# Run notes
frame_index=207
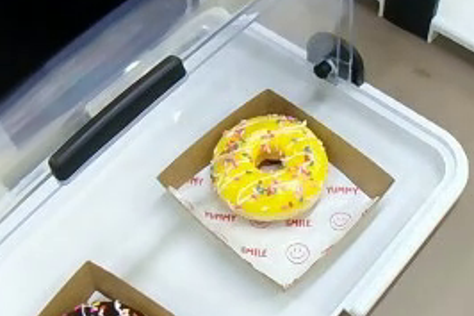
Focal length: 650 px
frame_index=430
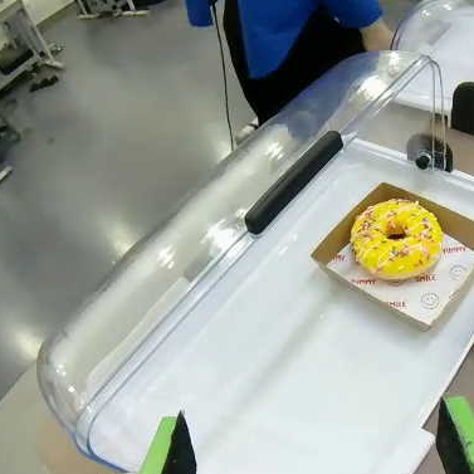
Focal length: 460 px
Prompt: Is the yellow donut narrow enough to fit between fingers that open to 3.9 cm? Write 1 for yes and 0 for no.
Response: 0

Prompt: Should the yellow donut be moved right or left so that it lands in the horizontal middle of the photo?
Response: left

